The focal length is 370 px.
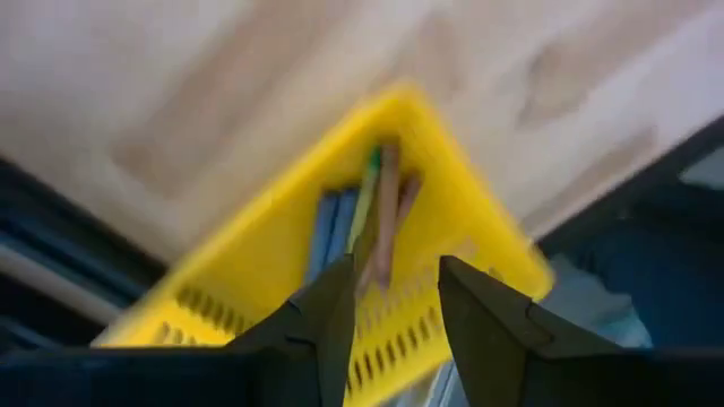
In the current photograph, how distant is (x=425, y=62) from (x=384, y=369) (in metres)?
0.142

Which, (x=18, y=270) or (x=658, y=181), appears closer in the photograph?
(x=18, y=270)

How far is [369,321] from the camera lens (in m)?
0.196

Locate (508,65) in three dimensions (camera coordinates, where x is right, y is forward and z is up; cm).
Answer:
(6.4, 16.4, 6.4)

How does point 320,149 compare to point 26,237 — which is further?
point 26,237

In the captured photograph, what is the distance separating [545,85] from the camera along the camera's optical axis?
0.171 meters

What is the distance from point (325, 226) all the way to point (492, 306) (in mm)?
117

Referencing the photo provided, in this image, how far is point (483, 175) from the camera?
191 mm

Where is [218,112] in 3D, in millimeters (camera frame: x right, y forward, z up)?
(-63, 156, 41)

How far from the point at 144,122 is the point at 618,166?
23.9 cm

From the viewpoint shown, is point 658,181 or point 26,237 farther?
point 658,181

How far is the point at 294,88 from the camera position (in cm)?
15.6

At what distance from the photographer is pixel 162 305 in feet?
0.503

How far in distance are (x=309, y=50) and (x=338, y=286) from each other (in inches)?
4.22

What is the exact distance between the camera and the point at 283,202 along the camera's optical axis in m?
0.179

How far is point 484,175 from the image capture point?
0.628ft

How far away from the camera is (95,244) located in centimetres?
16.7
